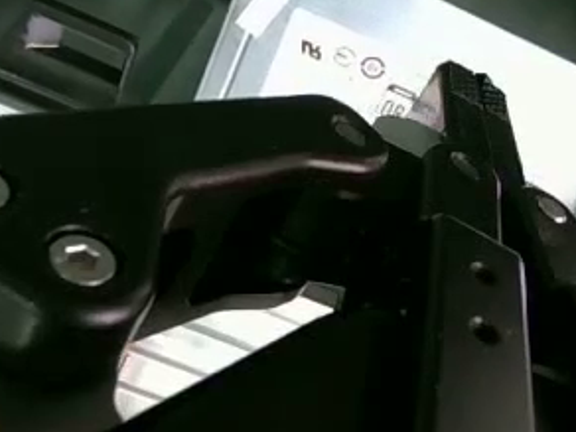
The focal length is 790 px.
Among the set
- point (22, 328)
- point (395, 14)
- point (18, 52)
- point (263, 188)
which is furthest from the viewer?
point (18, 52)

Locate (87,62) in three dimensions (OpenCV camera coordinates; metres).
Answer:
(-0.056, -0.044, 0.229)

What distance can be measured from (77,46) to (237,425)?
6.94 inches

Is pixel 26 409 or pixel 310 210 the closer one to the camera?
pixel 26 409

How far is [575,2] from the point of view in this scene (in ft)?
0.77

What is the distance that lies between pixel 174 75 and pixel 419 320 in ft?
0.74

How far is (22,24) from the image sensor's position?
0.734 ft

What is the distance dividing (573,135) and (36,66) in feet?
0.50

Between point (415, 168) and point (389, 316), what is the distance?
33 mm

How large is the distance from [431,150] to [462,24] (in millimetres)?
90

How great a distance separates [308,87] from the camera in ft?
0.71

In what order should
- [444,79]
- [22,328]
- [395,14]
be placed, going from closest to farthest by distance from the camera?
[22,328] < [444,79] < [395,14]

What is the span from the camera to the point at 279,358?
81 mm

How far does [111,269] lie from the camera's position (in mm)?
77

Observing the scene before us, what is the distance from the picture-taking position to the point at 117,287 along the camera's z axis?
2.96 inches

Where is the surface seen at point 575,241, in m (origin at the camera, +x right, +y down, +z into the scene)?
(0.043, 0.004, 0.115)

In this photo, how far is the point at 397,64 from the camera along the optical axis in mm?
207

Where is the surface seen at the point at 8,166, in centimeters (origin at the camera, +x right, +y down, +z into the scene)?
(-2.8, -0.5, 8.3)

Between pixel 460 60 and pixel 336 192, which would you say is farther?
pixel 460 60

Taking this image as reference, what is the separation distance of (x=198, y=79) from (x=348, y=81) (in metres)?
0.10

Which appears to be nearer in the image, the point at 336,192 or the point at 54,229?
the point at 54,229

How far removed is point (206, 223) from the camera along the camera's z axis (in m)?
0.10

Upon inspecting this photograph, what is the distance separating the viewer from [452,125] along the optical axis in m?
0.14
